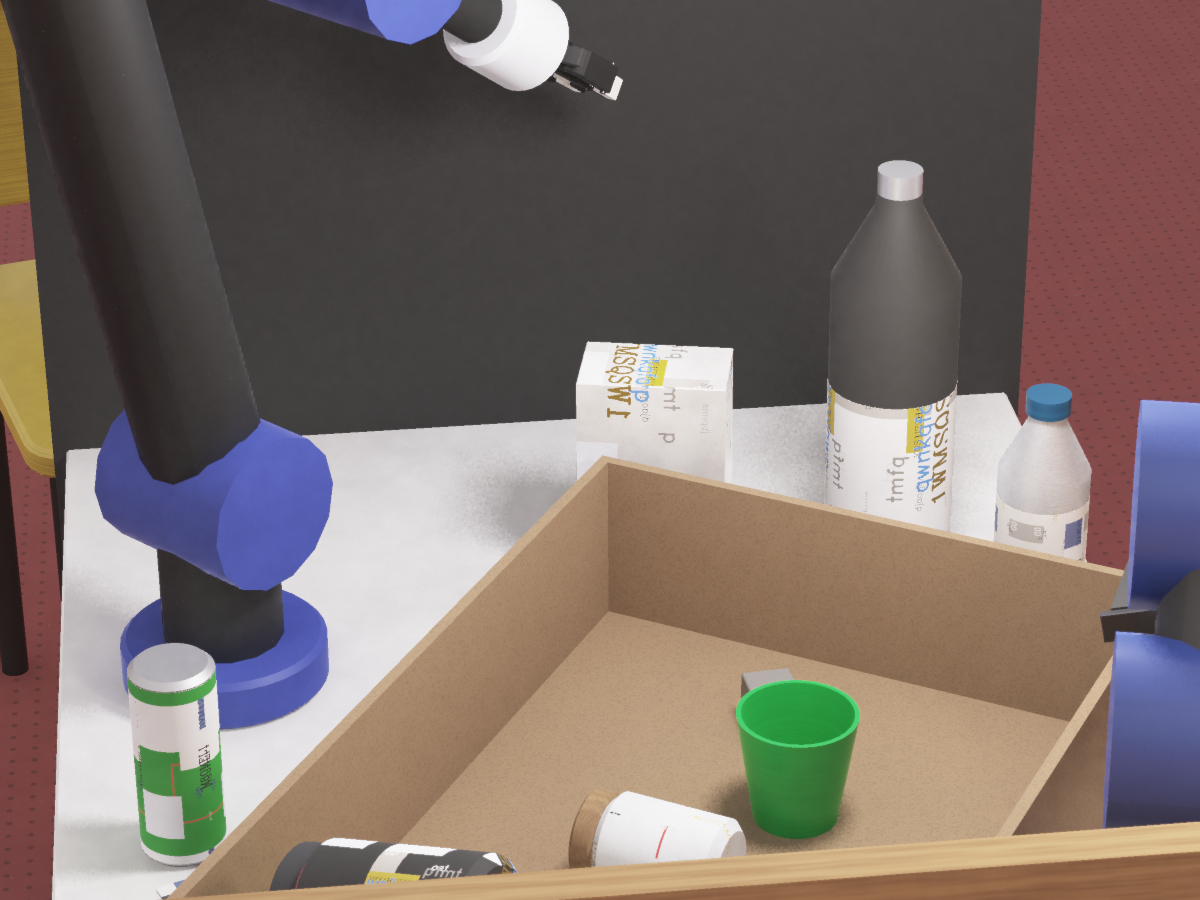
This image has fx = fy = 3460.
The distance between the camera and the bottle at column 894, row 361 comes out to 2.30 meters.
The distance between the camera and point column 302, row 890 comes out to 1.36 meters.
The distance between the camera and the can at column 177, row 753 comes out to 2.08 meters.
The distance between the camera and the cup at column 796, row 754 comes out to 2.10 meters.
